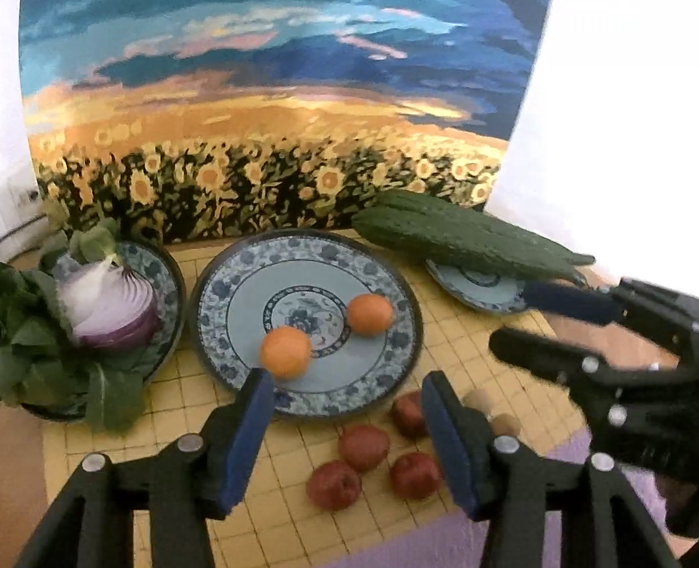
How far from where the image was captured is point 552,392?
263 mm

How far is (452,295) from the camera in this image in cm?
31.8

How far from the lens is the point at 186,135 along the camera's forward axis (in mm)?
233

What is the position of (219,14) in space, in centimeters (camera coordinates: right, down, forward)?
(-9.3, -19.5, 17.5)

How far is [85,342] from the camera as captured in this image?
0.514ft

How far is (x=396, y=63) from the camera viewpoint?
9.84 inches

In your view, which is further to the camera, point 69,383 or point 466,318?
point 466,318

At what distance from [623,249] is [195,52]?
561 millimetres

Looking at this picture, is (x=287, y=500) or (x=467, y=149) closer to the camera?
(x=287, y=500)

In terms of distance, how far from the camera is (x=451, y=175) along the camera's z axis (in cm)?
35.9

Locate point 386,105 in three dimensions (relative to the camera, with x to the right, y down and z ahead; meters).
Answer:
(0.034, -0.161, 0.278)

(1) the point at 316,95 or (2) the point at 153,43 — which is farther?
(1) the point at 316,95

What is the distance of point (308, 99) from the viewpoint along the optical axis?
0.822 feet

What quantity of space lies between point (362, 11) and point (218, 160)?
174 millimetres

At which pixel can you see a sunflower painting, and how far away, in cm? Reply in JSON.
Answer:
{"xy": [270, 132], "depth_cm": 26.0}

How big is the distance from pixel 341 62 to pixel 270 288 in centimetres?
19.7

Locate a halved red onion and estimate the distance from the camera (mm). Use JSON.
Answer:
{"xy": [109, 299], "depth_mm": 176}

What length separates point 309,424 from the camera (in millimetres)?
210

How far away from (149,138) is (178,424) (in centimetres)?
21.6
